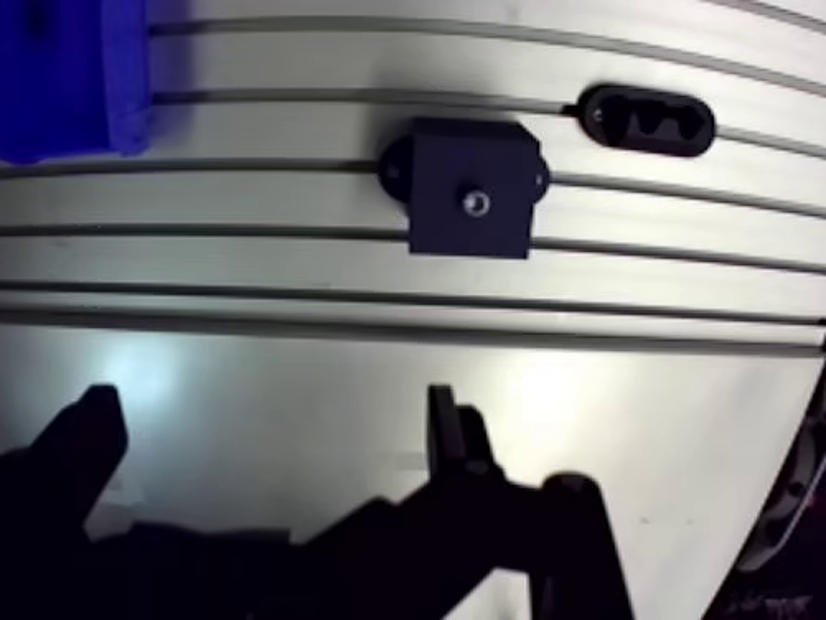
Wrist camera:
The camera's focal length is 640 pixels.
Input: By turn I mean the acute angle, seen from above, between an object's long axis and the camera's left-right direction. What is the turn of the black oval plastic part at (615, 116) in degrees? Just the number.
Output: 3
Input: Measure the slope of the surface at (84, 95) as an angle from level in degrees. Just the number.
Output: 5
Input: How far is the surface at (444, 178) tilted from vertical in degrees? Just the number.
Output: 88
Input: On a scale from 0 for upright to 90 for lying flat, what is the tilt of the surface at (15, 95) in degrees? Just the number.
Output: 2
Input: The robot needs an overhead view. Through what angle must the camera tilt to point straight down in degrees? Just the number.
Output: 24
